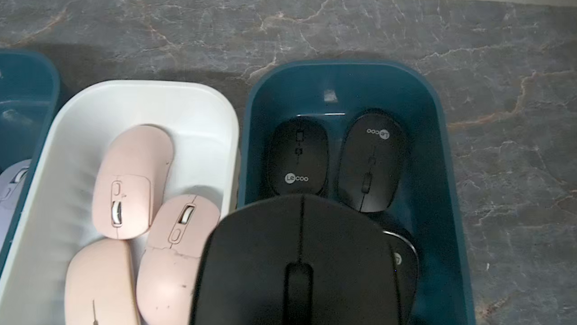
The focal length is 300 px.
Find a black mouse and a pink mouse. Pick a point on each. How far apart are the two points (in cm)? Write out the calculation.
Black mouse: at (375, 142), depth ≈ 27.5 cm
Pink mouse: at (188, 215), depth ≈ 26.3 cm
Offset across the image ≈ 17.5 cm
Depth offset = 27.5 − 26.3 = 1.2 cm
Distance = √(offset across the image² + depth offset²) = √(17.5² + 1.2²) = 17.5 cm
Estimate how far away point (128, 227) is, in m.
0.27
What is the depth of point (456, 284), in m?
0.21
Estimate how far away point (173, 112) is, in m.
0.28
